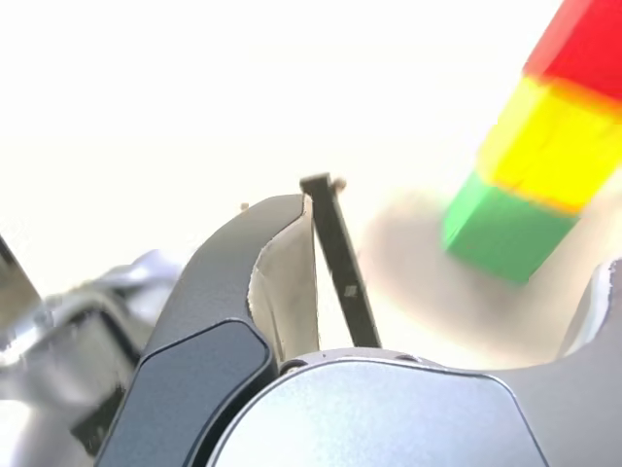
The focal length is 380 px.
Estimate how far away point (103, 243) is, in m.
0.29
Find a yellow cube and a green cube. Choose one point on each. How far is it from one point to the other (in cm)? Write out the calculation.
Yellow cube: pixel (551, 150), depth ~ 14.3 cm
Green cube: pixel (500, 233), depth ~ 16.7 cm
Offset in the image plane ~ 3.2 cm
Depth offset = 16.7 - 14.3 = 2.4 cm
Straight-line distance = sqrt(offset in the image plane**2 + depth offset**2) = sqrt(3.2**2 + 2.4**2) = 4.0 cm
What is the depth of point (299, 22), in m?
0.19
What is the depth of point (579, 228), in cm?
19.3
